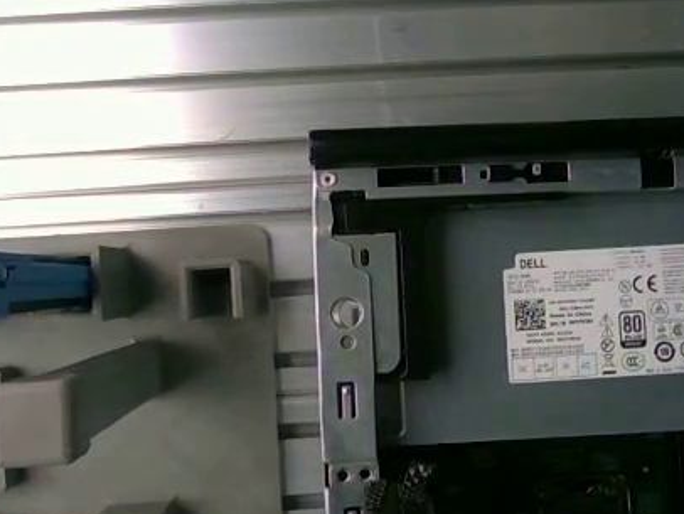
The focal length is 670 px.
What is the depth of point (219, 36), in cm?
37.4
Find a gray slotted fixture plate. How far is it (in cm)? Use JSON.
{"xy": [197, 447], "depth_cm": 36.1}
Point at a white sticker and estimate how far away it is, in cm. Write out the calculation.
Location: (629, 309)
Opposite edges: (616, 248), (624, 374)
Size in pixels = √((624 − 616)² + (374 − 248)²) = 126 px
Actual size ≈ 4.1 cm
Distance from the camera = focal length × actual size ÷ size in pixels = 670 × 4.1 ÷ 126 = 21.8 cm
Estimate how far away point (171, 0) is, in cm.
37.4
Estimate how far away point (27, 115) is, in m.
0.371
